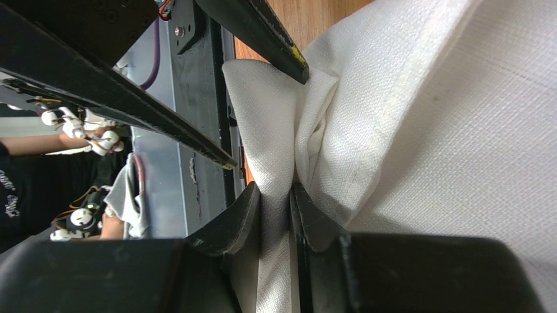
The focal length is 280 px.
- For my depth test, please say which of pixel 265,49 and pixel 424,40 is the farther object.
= pixel 265,49
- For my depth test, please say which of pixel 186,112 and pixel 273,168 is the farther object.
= pixel 186,112
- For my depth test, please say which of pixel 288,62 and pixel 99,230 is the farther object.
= pixel 99,230
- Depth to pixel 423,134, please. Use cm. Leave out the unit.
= 9.7
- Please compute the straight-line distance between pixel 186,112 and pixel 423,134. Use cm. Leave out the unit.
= 26.2
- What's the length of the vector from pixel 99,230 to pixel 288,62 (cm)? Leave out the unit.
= 90.9
